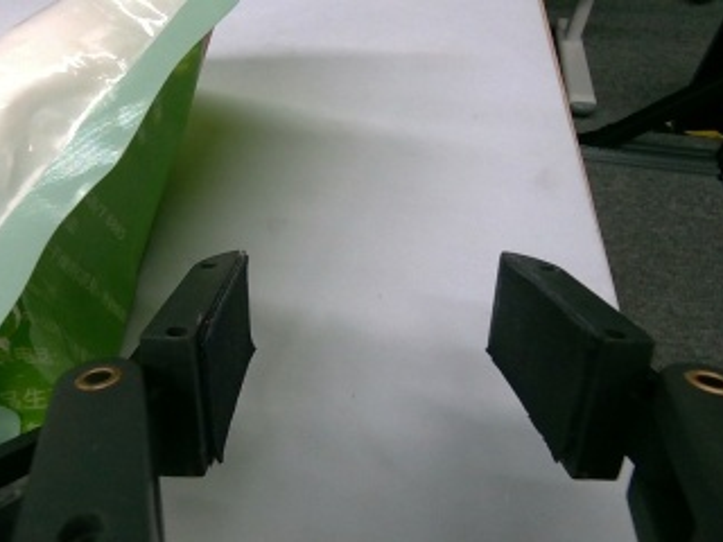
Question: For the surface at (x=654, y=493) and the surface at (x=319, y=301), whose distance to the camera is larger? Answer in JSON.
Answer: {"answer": "surface at (x=319, y=301)"}

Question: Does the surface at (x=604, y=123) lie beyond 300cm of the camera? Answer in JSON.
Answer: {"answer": false}

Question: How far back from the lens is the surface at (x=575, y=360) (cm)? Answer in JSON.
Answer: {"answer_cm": 7.6}

